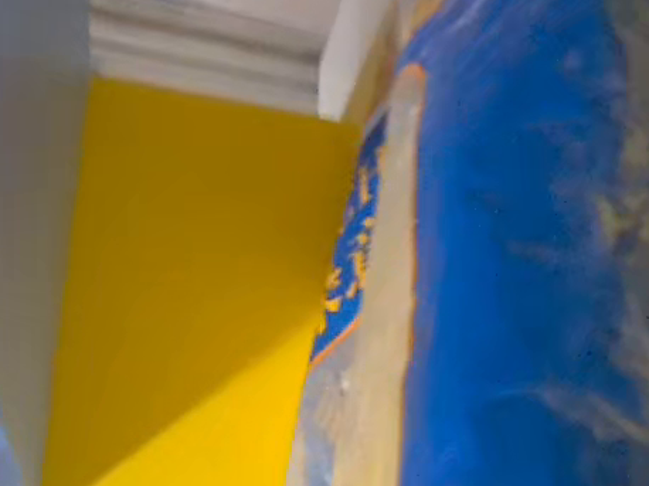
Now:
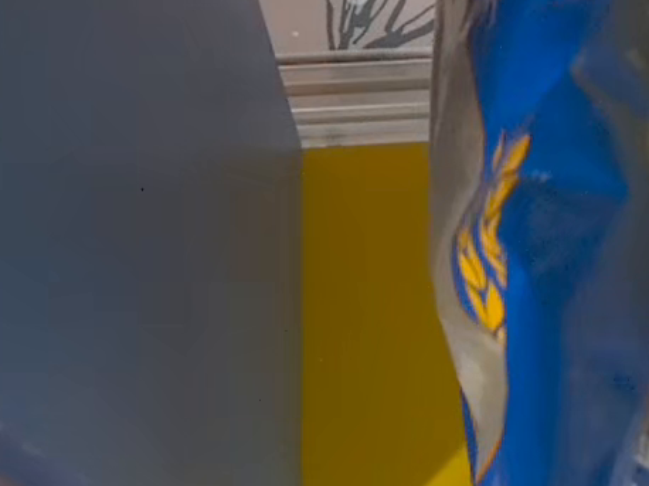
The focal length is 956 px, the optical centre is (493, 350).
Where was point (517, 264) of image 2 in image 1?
[431, 251]
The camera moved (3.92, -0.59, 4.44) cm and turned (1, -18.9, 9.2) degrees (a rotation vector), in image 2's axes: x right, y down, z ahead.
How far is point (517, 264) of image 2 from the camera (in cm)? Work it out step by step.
Same point in image 1: (431, 251)
Lens distortion: small, but non-square pixels can throw off triangulation
Estimated depth ≈ 12.1 cm
